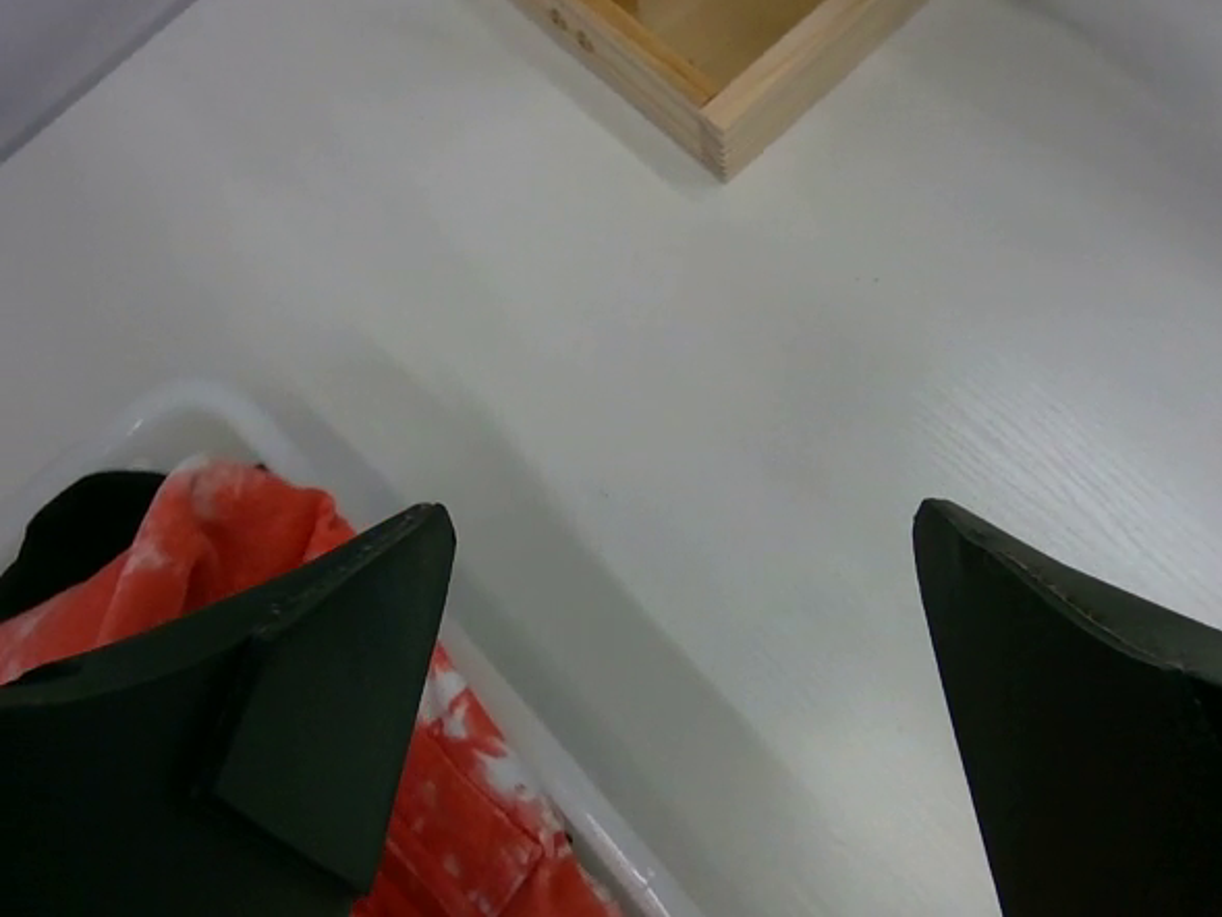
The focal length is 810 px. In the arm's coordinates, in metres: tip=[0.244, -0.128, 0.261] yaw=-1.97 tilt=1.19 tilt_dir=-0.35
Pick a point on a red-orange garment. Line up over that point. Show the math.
Red-orange garment: pixel (478, 839)
Where the gripper would land: (743, 621)
Offset right in the picture ≈ -0.083 m
Offset up in the picture ≈ -0.078 m
Picture right, in the arm's axes = (cos(yaw), sin(yaw)) = (cos(-1.97), sin(-1.97)) = (-0.389, -0.921)
Picture up, in the arm's axes = (-sin(yaw), cos(yaw)) = (0.921, -0.389)
Move = offset right * picture right + offset up * picture up = -0.083 * (-0.389, -0.921) + (-0.078) * (0.921, -0.389) = (-0.040, 0.107) m
New position = tip + move = (0.244, -0.128) + (-0.040, 0.107) = (0.204, -0.021) m
Distance to move = sqrt((-0.040)^2 + 0.107^2) = 0.114 m
Lined up already (within 0.02 m)? 0.114 >= 0.02, so no
